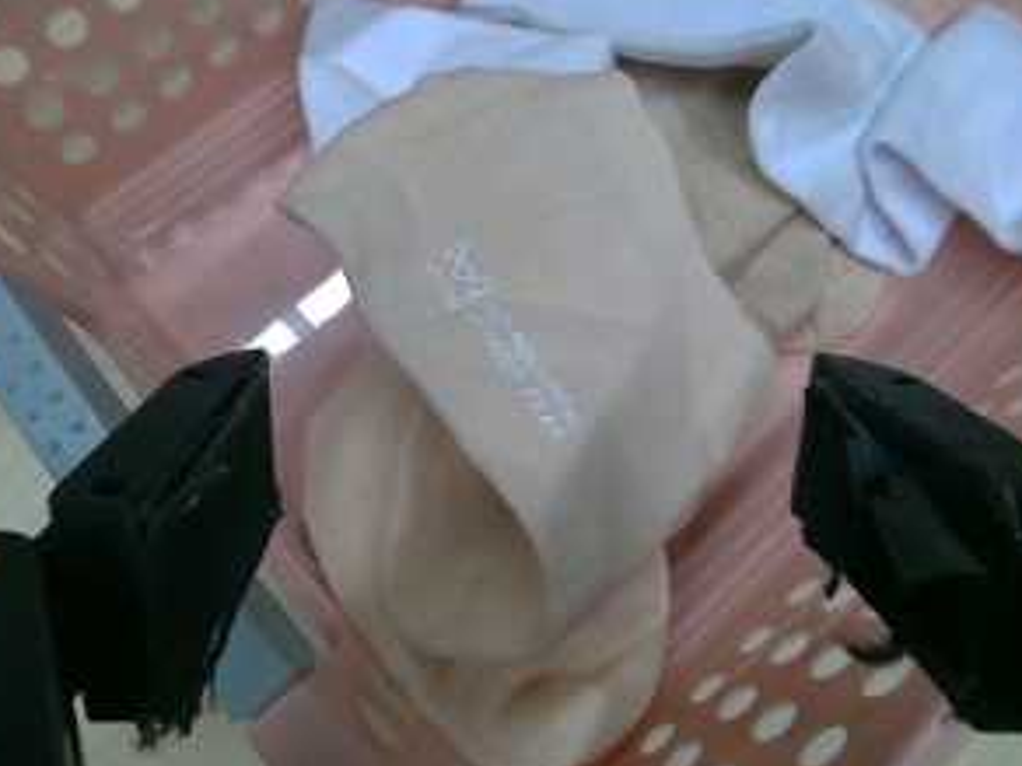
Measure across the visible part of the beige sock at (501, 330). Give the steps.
Physical size ≈ 10.2 cm
Edge pixels: (387, 105), (626, 576)
Apparent size = √((626 − 387)² + (576 − 105)²) = 528 px
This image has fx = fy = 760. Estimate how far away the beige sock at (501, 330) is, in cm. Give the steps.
Depth = focal length × physical size / apparent size = 760 × 10.2 / 528 = 14.7 cm
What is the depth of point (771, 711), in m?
0.136
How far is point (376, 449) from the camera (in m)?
0.151
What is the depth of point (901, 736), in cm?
10.7
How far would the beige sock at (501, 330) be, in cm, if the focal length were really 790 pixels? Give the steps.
Depth = focal length × physical size / apparent size = 790 × 10.2 / 528 = 15.3 cm
